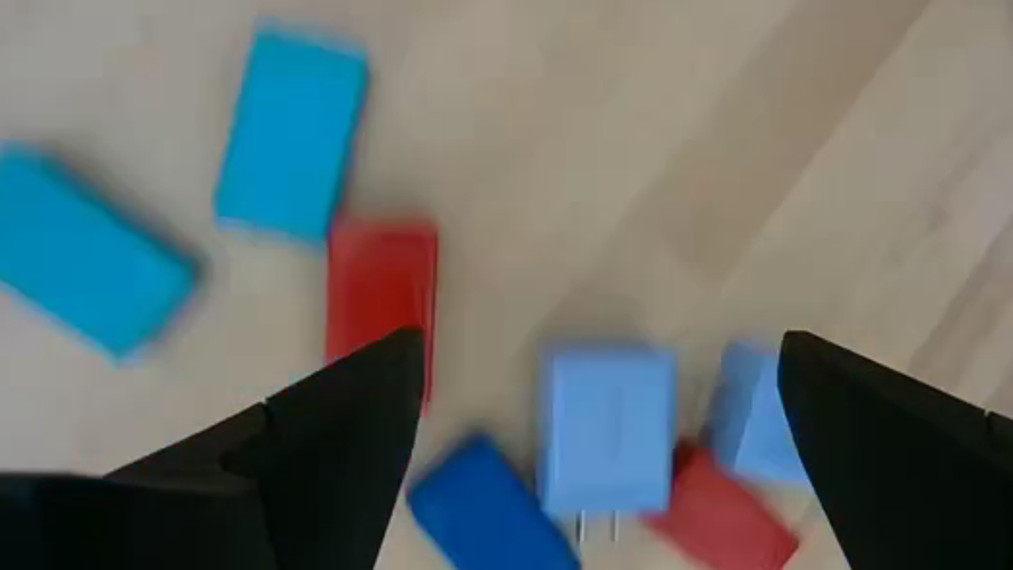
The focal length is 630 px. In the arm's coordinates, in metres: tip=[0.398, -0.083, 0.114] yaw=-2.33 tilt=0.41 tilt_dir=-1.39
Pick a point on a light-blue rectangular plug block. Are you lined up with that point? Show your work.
Light-blue rectangular plug block: pixel (306, 76)
Going straight down, the gripper lands at: (487, 291)
Gap right in the image ≈ -0.060 m
Gap up in the image ≈ 0.071 m
Image right, in the arm's axes = (cos(yaw), sin(yaw)) = (cos(-2.33), sin(-2.33)) = (-0.688, -0.725)
Image up, in the arm's axes = (-sin(yaw), cos(yaw)) = (0.725, -0.688)
Move = gap right * image right + gap up * image up = -0.060 * (-0.688, -0.725) + 0.071 * (0.725, -0.688) = (0.093, -0.005) m
Target = tip + move = (0.398, -0.083) + (0.093, -0.005) = (0.491, -0.088) m
Distance to move = sqrt(0.093^2 + (-0.005)^2) = 0.093 m
Lined up (within 0.02 m)? 0.093 >= 0.02, so no
